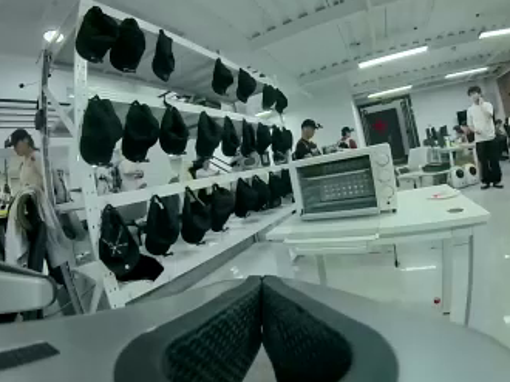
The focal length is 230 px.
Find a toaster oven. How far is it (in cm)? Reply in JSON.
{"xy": [353, 181], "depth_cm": 89.8}
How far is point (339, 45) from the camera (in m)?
3.66
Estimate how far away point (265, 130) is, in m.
1.87
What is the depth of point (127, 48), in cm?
86.3
